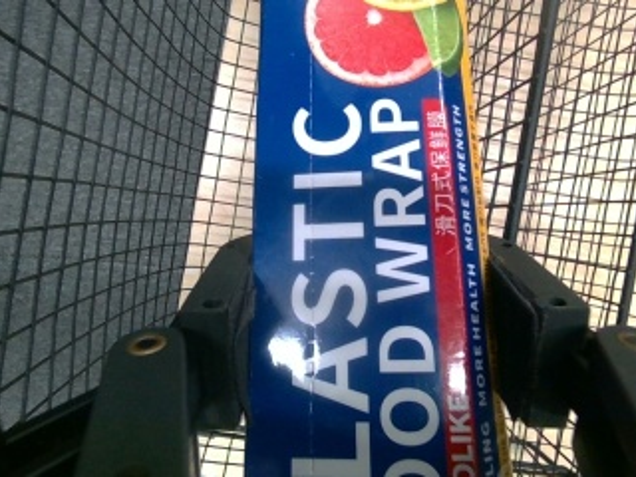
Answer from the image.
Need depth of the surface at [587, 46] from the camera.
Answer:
0.292 m
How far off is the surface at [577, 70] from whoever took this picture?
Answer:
0.293 m
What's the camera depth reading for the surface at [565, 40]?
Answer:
0.291 m
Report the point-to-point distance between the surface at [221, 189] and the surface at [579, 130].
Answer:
0.250 m
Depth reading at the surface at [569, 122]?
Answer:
0.296 m
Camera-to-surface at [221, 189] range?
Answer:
0.289 m
